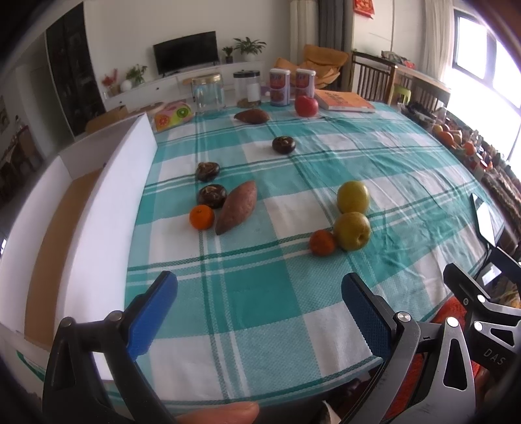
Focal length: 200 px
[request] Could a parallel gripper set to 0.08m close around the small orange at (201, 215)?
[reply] yep
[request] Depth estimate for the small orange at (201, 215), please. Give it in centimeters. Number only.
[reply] 25.6
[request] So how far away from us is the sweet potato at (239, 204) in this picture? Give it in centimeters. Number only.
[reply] 25.4
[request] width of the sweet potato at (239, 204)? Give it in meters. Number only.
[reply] 0.037
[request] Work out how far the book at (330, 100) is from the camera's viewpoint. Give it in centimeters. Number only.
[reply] 54.5
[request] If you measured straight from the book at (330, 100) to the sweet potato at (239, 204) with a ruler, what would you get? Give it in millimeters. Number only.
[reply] 526
